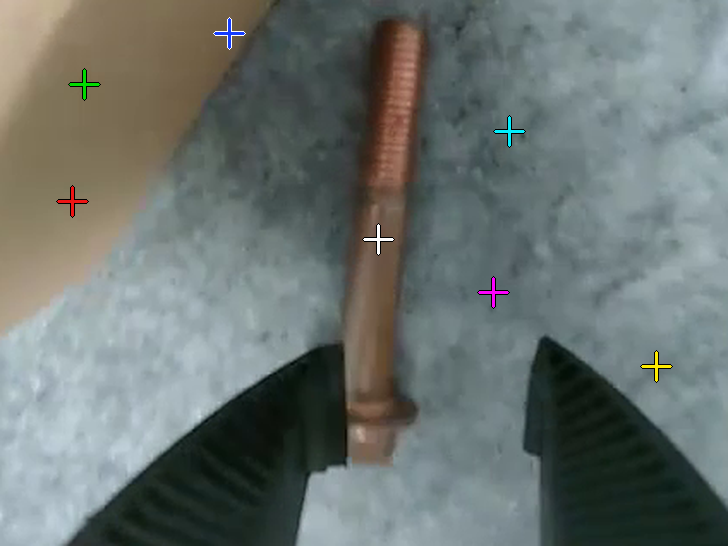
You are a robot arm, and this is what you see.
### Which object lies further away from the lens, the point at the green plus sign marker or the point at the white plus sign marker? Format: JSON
{"value": "point at the white plus sign marker"}

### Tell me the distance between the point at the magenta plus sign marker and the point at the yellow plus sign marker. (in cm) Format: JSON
{"value_cm": 3.3}

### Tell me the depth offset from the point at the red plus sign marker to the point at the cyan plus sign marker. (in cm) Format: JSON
{"value_cm": 2.3}

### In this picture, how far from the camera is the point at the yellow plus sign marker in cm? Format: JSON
{"value_cm": 14.2}

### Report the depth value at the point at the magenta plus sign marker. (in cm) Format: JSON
{"value_cm": 14.3}

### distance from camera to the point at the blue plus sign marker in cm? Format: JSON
{"value_cm": 12.4}

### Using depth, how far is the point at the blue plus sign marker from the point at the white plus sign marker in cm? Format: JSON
{"value_cm": 4.2}

